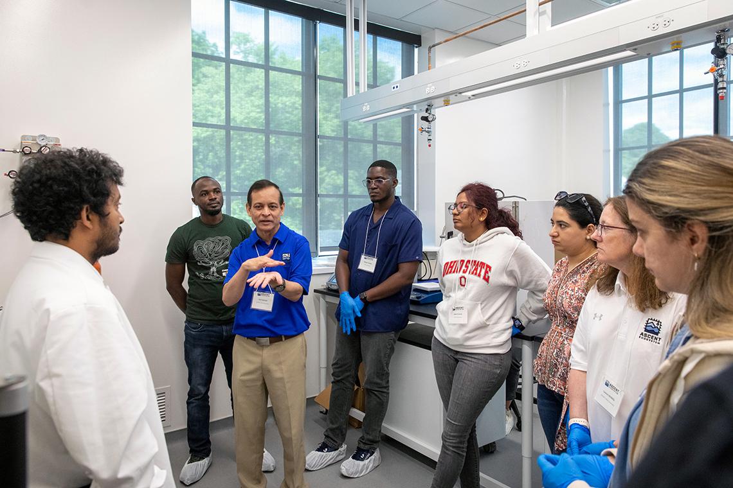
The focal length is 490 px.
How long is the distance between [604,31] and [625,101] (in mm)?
3576

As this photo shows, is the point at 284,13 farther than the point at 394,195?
Yes

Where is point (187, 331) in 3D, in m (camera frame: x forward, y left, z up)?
(2.71, 1.00, -0.49)

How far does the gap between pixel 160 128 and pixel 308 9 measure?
1633mm

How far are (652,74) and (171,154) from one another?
441 cm

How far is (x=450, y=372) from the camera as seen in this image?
6.97 ft

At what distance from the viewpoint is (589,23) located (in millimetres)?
1853

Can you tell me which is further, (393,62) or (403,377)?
(393,62)

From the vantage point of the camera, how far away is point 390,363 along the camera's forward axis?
2.92m

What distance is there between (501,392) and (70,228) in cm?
230

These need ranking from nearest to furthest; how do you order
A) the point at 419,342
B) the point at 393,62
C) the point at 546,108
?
the point at 419,342, the point at 393,62, the point at 546,108

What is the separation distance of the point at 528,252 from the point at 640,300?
76cm

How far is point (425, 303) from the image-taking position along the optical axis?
9.49 ft

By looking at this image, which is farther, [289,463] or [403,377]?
[403,377]

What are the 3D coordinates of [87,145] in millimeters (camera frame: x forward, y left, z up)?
(2703, 1543, 547)

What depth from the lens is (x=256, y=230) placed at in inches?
90.2

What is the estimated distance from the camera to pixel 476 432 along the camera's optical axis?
2.30 m

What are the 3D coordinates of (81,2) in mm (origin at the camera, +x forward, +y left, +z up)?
(2662, 1552, 1320)

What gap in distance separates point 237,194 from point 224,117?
556 mm

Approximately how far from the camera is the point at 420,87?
257cm

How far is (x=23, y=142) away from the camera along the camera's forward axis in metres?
2.49

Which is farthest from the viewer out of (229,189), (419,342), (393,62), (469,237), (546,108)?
(546,108)

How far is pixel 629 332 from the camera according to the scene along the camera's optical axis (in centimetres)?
132
